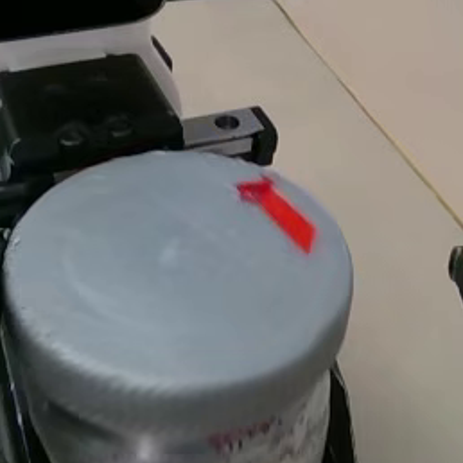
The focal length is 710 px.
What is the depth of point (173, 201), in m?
0.106
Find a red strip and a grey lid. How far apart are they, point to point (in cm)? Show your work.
Red strip: at (259, 194), depth: about 10.9 cm
Grey lid: at (167, 311), depth: about 8.9 cm
Offset in the image plane: about 2.0 cm
Depth offset = 10.9 - 8.9 = 2.0 cm
Distance = sqrt(offset in the image plane^2 + depth offset^2) = sqrt(2.0^2 + 2.0^2) = 2.8 cm
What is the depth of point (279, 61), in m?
0.561
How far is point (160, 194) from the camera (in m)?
0.107
